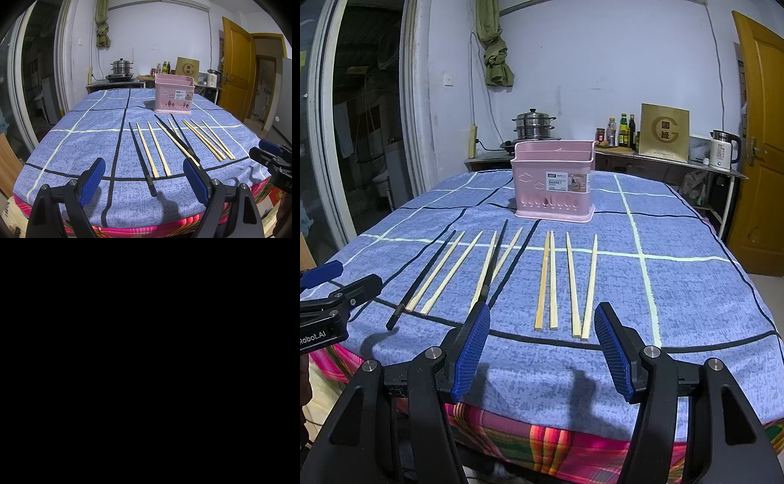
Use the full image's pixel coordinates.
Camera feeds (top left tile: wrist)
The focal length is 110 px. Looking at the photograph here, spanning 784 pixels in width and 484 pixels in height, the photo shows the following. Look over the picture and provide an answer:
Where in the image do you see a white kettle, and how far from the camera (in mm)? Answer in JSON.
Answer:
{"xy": [212, 77], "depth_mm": 1162}

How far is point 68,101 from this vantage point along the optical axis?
101.8cm

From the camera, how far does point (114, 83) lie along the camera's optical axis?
4.021 feet

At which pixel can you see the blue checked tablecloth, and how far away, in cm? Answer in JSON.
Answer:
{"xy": [82, 146], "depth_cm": 23.2}

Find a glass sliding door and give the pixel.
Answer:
(27, 82)

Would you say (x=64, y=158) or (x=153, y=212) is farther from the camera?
(x=64, y=158)

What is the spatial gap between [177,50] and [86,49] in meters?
1.32

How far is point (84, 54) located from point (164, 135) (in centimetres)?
142.5

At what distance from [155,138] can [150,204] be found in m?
0.17

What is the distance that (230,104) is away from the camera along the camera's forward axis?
1.38 m

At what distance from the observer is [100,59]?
1489mm

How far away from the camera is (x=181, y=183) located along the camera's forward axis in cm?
16.1

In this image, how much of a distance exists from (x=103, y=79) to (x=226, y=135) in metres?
1.86

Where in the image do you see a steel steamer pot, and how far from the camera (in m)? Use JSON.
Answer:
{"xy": [121, 68], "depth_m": 1.297}

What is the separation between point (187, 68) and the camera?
1.14 meters

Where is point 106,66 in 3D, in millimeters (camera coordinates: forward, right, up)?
(1550, -622, 998)

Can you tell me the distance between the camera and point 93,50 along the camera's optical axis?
1190mm

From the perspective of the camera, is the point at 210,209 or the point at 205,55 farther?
the point at 205,55

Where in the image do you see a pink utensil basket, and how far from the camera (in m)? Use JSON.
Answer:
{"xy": [173, 93], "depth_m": 0.373}

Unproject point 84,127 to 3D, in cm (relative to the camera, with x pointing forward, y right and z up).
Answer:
(30.3, -18.2, 0.0)

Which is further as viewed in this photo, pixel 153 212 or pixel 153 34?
pixel 153 34

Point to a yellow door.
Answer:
[237,73]

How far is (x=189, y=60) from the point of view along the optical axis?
1083mm
